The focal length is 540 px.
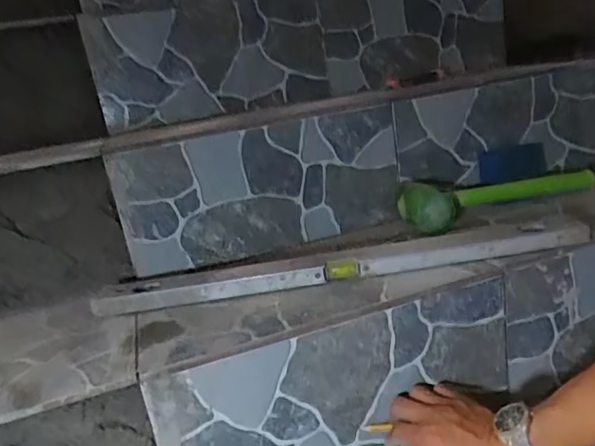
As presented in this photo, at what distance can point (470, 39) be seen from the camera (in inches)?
38.44

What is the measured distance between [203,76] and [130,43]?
0.12 meters

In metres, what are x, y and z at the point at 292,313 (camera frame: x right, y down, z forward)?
(-0.005, 0.095, 0.570)

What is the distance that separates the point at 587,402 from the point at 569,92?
0.55m

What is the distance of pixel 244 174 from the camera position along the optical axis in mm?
732

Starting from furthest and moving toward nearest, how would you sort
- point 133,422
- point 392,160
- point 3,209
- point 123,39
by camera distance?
point 123,39
point 392,160
point 3,209
point 133,422

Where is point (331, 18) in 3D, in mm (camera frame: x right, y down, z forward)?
(70, -421, 1104)

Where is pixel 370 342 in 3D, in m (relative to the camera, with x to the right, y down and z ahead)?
(0.078, 0.127, 0.568)

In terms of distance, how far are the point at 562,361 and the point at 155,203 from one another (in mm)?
551

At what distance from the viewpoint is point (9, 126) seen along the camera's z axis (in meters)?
0.88

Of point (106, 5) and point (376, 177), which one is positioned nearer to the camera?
point (376, 177)

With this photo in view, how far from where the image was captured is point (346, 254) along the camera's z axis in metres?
0.65

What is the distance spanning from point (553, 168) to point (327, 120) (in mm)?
406

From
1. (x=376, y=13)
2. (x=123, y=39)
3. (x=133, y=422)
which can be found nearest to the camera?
(x=133, y=422)

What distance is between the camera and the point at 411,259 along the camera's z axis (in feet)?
2.04

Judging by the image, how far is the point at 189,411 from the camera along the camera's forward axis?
52.8 cm

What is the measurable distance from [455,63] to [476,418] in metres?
0.69

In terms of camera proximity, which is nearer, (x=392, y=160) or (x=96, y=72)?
(x=392, y=160)

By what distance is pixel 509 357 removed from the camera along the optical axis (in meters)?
0.62

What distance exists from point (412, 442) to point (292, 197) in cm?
35.9

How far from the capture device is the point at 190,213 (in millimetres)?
727

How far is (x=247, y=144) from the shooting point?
2.378 feet

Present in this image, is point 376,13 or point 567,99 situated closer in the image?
point 567,99
